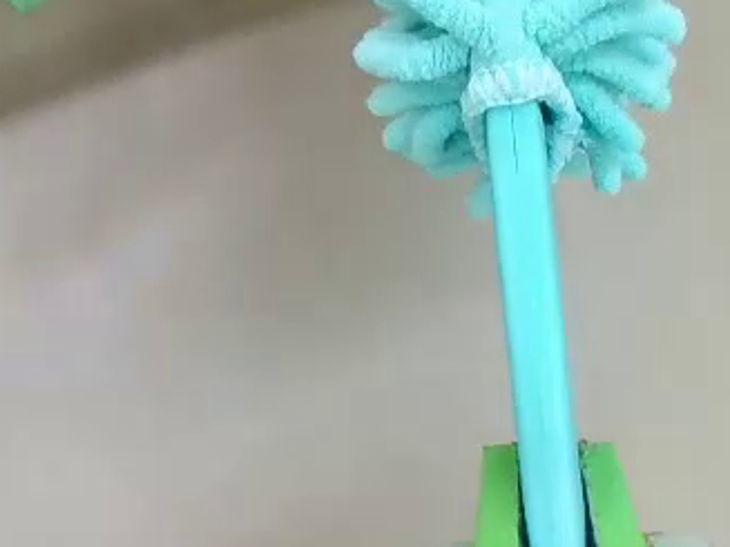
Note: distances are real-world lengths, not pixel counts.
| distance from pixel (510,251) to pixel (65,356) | 32.6 cm |
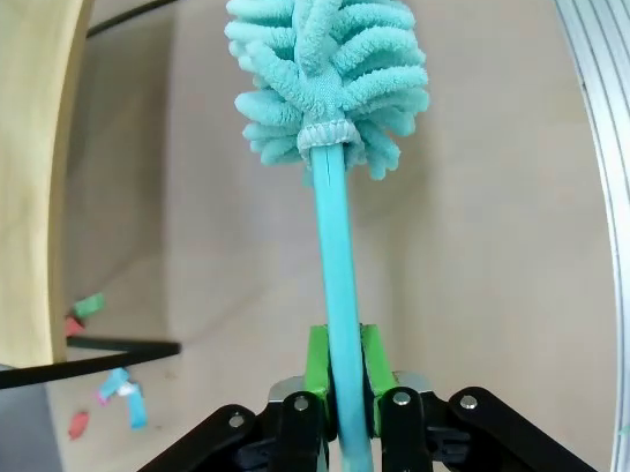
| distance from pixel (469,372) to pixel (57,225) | 32.6 cm |
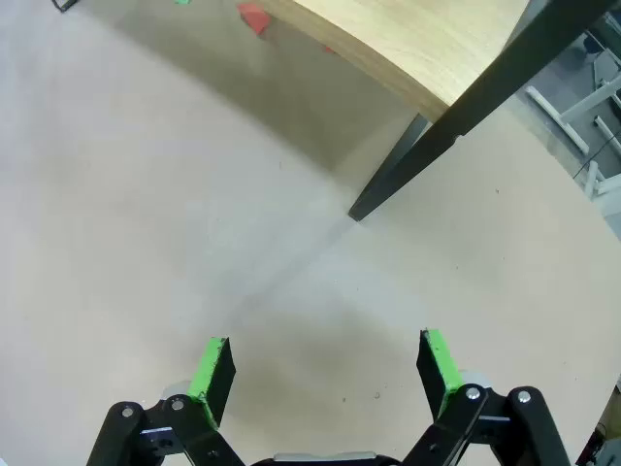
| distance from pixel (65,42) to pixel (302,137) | 28.6 cm |
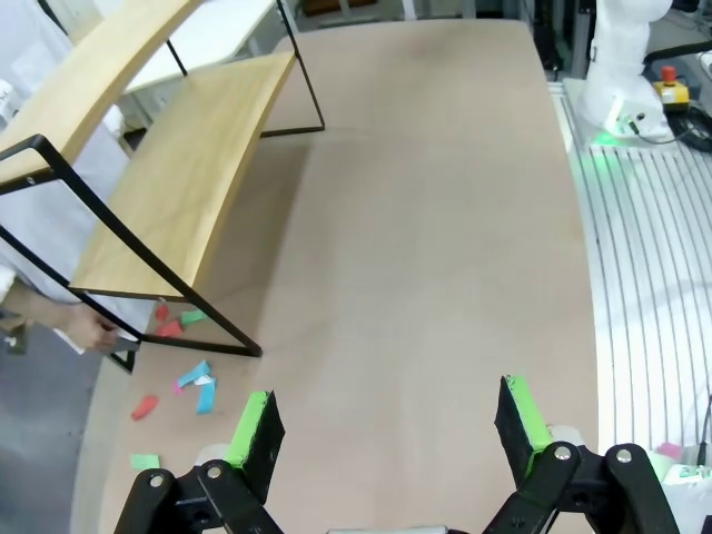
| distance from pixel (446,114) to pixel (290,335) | 43.4 cm |
